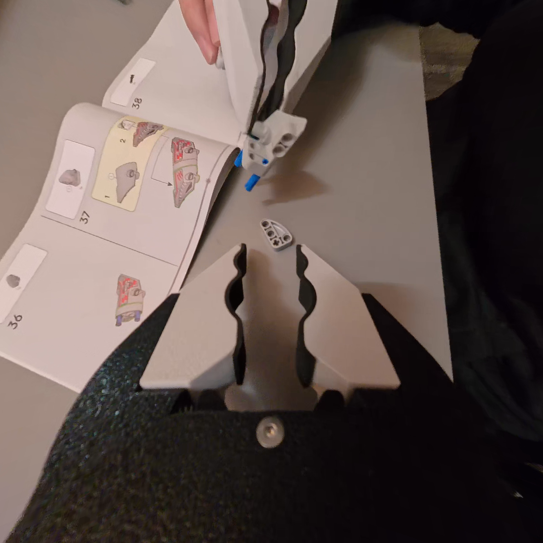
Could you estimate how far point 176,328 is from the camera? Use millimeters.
I'd say 79 mm.

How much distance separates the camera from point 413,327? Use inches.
Looks like 5.9 in.

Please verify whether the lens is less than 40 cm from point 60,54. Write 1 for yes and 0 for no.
1

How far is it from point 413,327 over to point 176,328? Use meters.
Approximately 0.142 m.

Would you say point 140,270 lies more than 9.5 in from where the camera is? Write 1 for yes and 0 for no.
0

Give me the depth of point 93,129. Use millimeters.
Its depth is about 175 mm.

